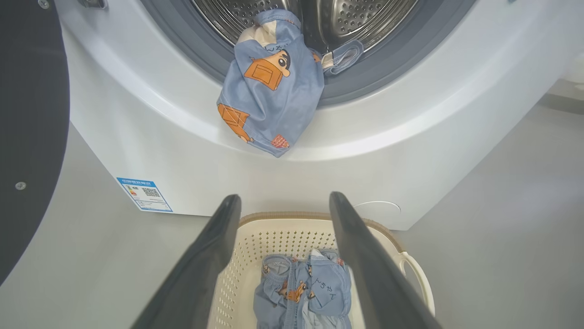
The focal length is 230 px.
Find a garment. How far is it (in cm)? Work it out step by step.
Pixel: (303, 290)
Endpoints: (256, 289), (350, 289)
Span in pixels = 350 − 256 = 94 px
Physical span ≈ 15.6 cm
Distance = focal length × physical span ÷ span in pixels = 230 × 15.6 ÷ 94 = 38.2 cm
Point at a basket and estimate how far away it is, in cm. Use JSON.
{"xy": [284, 233], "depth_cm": 38.6}
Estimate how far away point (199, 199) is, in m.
0.413
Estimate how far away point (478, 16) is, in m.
0.194
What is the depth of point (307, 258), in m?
0.406
